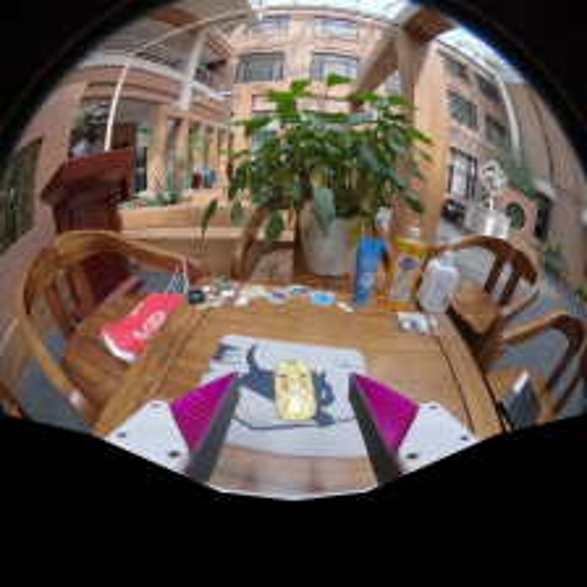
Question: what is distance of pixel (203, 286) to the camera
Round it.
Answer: 56 cm.

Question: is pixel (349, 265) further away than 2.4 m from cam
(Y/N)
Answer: N.

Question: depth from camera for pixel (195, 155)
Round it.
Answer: 484 cm.

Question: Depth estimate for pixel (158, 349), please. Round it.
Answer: 36 cm.

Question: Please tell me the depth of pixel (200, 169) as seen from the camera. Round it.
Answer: 523 cm.

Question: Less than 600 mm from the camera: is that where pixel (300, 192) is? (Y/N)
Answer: N.

